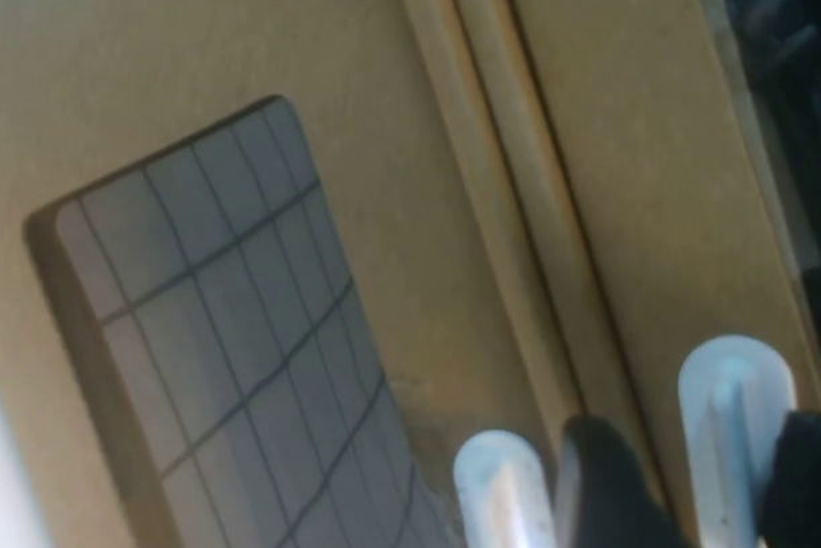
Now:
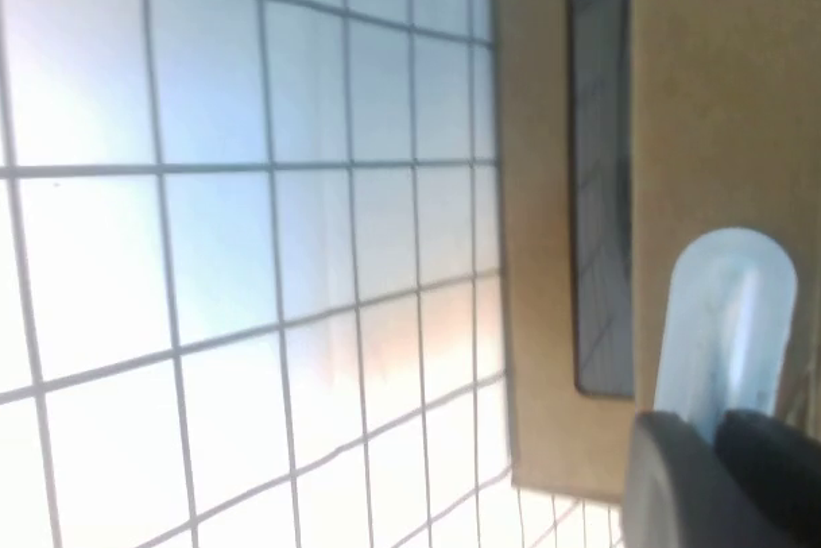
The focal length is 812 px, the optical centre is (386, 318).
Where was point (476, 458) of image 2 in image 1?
out of view
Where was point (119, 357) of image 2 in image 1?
out of view
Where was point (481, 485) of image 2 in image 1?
out of view
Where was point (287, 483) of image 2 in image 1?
out of view
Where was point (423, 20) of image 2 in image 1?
out of view
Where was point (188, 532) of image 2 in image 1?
out of view
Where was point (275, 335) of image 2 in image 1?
out of view
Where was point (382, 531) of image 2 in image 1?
out of view
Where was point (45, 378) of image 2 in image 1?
out of view
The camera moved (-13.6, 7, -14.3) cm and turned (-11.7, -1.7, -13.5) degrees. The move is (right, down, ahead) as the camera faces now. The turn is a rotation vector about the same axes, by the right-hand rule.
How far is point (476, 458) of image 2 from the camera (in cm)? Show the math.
Match in image 1: out of view, so can't triangulate
Depth ~ 36.1 cm
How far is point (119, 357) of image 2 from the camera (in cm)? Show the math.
Match in image 1: out of view, so can't triangulate
Depth ~ 20.7 cm
